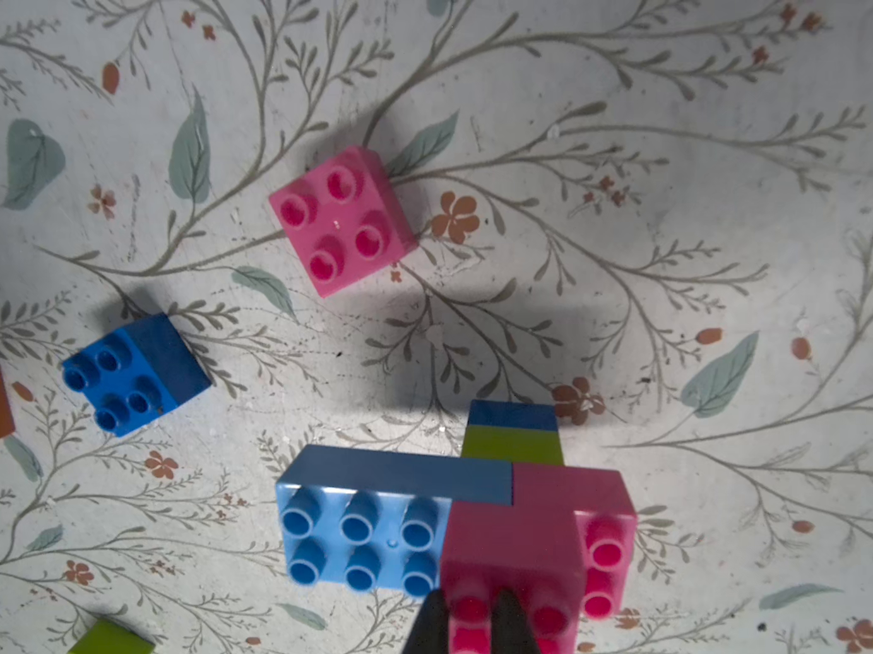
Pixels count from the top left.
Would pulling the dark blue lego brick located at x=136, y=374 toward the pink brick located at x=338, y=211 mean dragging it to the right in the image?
yes
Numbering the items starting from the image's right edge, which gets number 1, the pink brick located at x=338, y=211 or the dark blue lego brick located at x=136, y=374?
the pink brick
